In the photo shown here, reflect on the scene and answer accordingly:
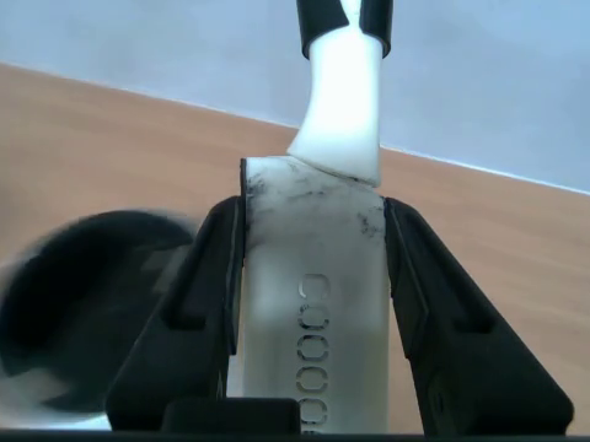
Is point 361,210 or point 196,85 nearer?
point 361,210

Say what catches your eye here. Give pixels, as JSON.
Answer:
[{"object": "knife", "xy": [315, 295]}, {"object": "holder", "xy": [76, 312]}]

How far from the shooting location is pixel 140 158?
0.713 meters

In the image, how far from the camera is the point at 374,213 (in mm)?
132

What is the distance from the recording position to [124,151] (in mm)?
723

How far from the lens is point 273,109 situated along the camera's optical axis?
0.708m

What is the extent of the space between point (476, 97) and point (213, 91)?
1.432ft

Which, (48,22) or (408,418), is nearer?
(408,418)

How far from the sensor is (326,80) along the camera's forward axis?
138 millimetres

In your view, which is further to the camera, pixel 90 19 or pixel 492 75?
pixel 90 19

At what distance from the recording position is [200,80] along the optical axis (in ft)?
2.379

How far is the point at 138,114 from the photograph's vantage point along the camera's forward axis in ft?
2.524

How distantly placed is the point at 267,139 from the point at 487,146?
0.352 meters

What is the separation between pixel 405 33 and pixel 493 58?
0.387 ft

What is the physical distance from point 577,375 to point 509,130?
12.91 inches

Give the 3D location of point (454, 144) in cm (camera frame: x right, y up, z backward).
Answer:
(24.4, 11.8, -62.9)

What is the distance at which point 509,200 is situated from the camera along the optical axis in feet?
2.030

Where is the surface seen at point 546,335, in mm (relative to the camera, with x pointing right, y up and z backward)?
(294, -135, -481)
